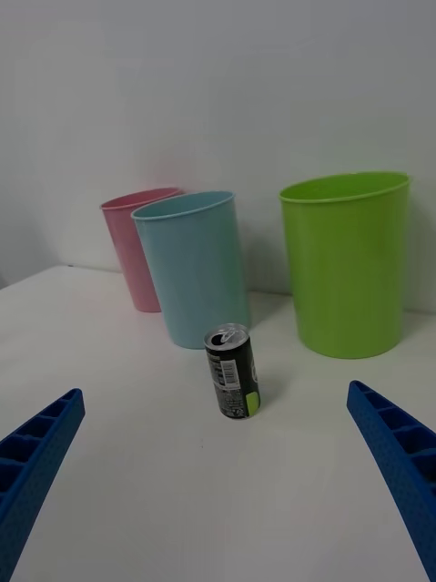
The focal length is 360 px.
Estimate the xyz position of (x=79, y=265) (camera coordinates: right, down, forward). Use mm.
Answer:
(-432, -80, 1114)

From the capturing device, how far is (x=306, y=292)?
19.07 inches

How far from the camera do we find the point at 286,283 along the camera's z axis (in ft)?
2.277

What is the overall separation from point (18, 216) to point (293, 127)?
1028mm

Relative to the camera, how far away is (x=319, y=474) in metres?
0.341

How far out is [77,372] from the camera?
0.579 meters

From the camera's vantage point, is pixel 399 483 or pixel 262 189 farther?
pixel 262 189

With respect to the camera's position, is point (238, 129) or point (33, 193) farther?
point (33, 193)

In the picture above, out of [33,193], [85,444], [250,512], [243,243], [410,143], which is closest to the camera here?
[250,512]

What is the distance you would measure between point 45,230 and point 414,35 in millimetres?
1074

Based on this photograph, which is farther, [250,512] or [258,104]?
[258,104]

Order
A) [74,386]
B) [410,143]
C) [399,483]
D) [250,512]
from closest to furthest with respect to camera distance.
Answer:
1. [399,483]
2. [250,512]
3. [410,143]
4. [74,386]

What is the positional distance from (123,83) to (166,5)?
0.549 feet

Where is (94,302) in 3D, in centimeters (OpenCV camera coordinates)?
(-29.1, 2.8, 83.9)

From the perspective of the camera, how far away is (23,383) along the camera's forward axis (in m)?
0.577

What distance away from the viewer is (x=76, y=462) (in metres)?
0.407

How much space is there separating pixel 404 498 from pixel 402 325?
0.498 metres

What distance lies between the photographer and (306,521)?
0.993 feet

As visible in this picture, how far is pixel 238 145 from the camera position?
0.627m

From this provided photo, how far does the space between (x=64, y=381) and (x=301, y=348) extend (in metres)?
0.375

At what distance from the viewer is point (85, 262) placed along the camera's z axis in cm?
109.0

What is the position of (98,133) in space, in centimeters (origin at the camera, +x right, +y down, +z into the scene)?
(-27.1, -35.8, 80.8)

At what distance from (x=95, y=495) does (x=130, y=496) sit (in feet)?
0.131
